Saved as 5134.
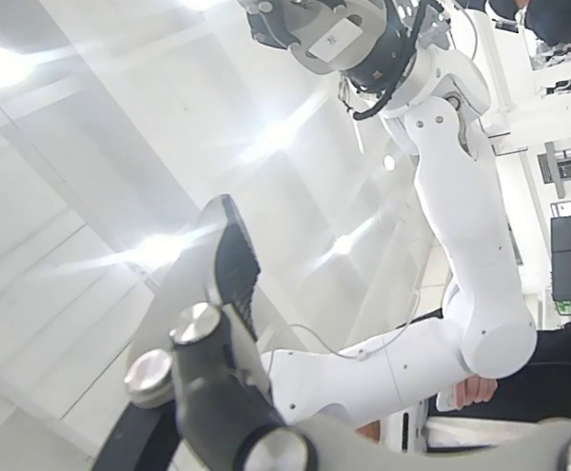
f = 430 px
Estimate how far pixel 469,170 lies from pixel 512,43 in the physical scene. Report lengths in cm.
Roughly 656 centimetres.

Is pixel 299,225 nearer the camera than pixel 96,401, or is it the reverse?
It's pixel 96,401.

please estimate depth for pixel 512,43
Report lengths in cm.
540 centimetres or so.

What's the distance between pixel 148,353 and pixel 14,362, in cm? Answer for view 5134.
About 505 centimetres apart.

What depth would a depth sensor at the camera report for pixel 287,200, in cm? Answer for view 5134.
Close to 595 centimetres.

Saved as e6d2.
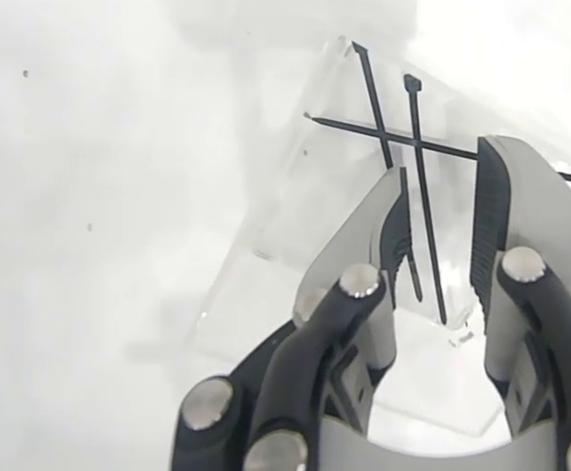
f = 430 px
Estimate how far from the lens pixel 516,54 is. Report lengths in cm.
About 11 centimetres.

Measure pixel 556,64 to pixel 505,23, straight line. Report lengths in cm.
I get 2 centimetres.

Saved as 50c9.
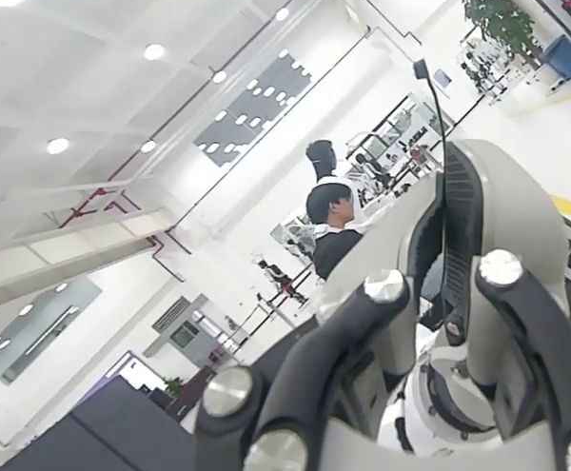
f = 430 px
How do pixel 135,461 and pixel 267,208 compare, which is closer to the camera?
Looks like pixel 135,461.

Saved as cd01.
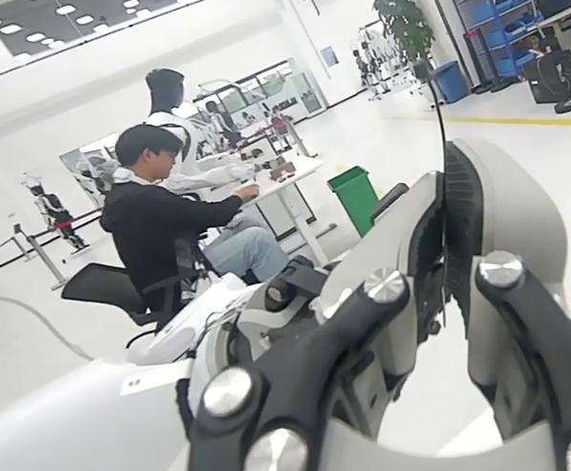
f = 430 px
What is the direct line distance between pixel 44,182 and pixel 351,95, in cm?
436 centimetres

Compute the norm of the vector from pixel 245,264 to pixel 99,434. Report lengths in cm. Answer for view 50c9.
Approximately 382 centimetres.

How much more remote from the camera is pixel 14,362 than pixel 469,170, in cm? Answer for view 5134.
428 centimetres more distance.

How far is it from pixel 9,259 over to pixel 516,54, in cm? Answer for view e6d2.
That's roughly 18 centimetres.

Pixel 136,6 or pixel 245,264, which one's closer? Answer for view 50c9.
The closer one is pixel 136,6.

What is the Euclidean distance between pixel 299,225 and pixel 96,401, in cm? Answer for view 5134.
Somewhere around 260 centimetres.

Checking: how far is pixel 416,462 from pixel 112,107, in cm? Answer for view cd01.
776 centimetres

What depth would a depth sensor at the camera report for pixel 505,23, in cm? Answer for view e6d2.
Close to 11 centimetres.

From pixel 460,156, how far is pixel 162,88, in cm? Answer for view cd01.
Estimated: 290 centimetres.

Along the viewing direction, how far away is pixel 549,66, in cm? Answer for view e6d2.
It's about 11 centimetres away.

